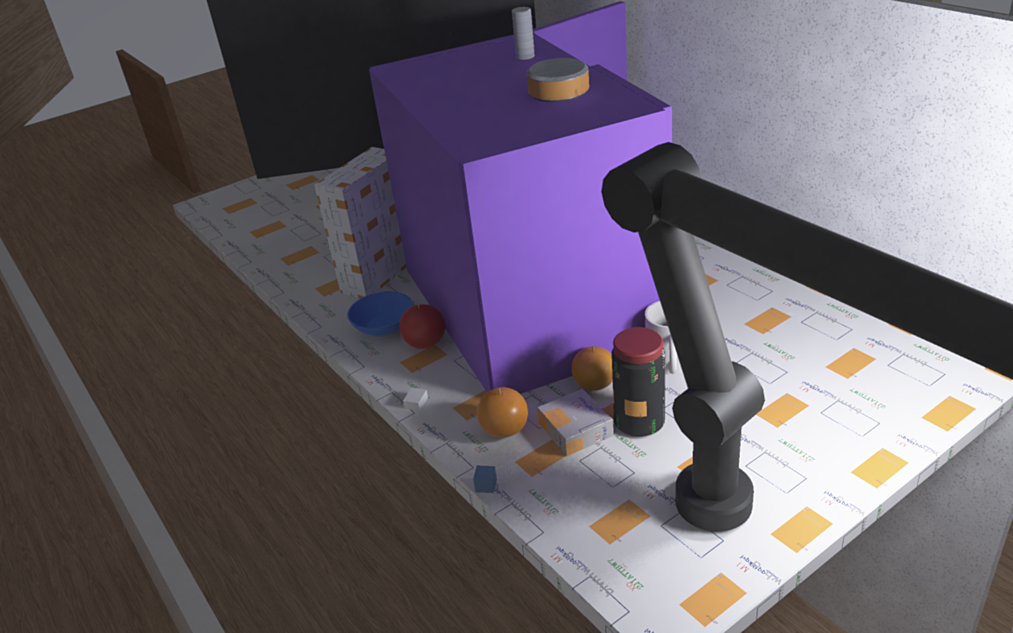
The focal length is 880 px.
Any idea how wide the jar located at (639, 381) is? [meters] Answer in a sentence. To grasp the jar located at (639, 381), the gripper must open about 0.07 metres.
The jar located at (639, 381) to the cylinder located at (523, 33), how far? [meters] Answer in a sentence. The jar located at (639, 381) and the cylinder located at (523, 33) sit about 0.57 metres from each other.
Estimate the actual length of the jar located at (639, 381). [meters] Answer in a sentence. Physically, the jar located at (639, 381) is about 0.15 metres in length.
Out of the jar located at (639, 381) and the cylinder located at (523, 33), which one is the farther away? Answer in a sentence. Of the jar located at (639, 381) and the cylinder located at (523, 33), the one farther from the camera is the cylinder.
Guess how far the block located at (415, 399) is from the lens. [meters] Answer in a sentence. As far as I can tell, the block located at (415, 399) is 1.28 metres from the camera.
